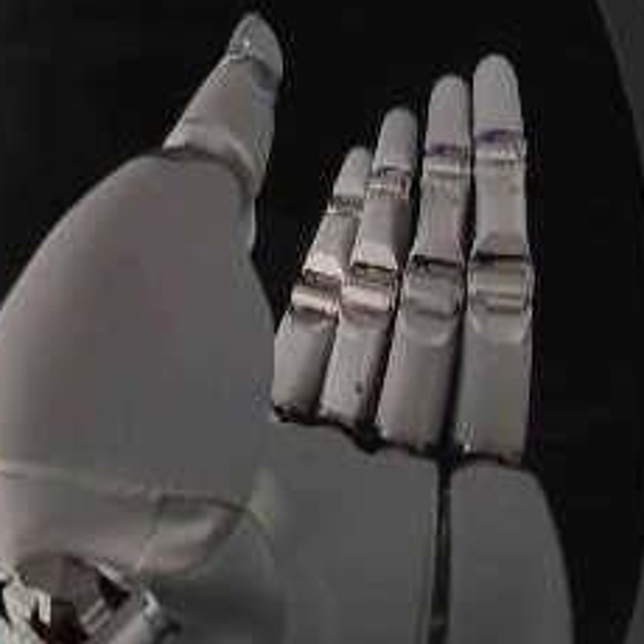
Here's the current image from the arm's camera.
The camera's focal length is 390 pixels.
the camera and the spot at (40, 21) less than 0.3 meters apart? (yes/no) no
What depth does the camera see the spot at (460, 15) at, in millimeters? Around 457 millimeters.
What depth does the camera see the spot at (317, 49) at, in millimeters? Around 477 millimeters.
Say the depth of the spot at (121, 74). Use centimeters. Maybe 51.7 centimeters.
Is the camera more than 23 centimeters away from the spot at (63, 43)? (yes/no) yes
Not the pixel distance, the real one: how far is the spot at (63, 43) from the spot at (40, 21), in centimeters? Straight line: 11.2 centimeters.
